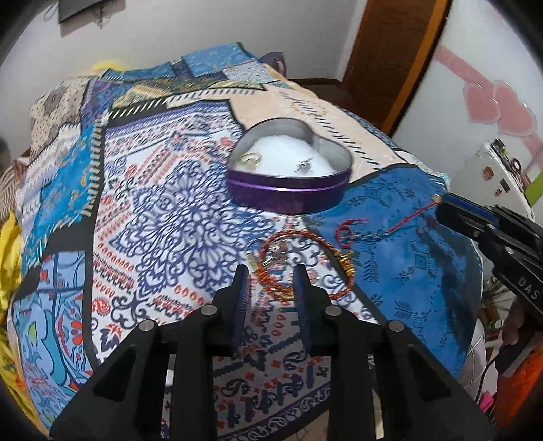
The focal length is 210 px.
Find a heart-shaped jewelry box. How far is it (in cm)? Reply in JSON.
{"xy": [300, 195], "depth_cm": 14.5}
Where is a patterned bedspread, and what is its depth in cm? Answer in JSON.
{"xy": [134, 230], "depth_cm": 13.4}
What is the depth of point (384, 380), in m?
0.044
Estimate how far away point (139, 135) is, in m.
0.189
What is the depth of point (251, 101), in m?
0.261
